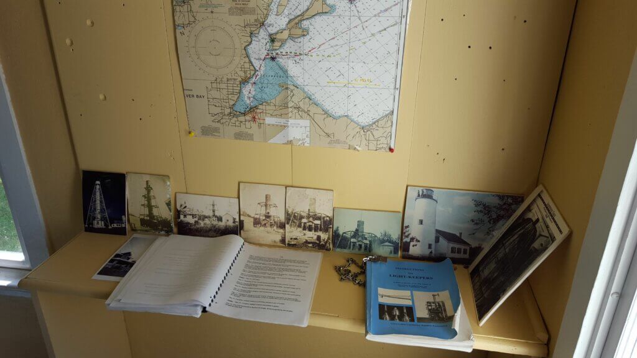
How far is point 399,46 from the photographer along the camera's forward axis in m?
1.08

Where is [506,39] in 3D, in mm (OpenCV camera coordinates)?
(445, -331, 1040)

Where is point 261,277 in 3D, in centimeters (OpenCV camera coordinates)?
(-16, 27, 121)

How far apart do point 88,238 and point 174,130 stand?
1.55ft

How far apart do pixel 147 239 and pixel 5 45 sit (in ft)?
2.26

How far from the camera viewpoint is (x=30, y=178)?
4.67 ft

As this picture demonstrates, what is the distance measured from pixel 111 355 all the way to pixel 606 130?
1672 millimetres

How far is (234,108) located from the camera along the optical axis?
1.22 m

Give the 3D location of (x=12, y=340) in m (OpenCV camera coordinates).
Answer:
(-1.20, 0.63, 1.72)

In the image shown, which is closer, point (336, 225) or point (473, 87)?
point (473, 87)

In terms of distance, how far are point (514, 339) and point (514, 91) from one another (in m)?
0.59

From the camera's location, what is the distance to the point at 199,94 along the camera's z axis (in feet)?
4.00

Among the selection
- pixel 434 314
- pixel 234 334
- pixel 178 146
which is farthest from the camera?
pixel 234 334

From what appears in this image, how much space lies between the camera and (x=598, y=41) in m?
0.87

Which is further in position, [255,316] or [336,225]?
[336,225]

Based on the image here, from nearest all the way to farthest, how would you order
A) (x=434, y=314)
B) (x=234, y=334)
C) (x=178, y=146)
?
(x=434, y=314)
(x=178, y=146)
(x=234, y=334)

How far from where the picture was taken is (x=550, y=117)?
1.09m

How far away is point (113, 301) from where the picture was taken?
1.12 meters

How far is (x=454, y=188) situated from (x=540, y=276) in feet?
0.99

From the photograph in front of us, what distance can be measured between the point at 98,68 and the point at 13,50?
26 centimetres

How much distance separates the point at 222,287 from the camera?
45.6 inches

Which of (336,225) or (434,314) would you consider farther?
(336,225)

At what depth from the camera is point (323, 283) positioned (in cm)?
120
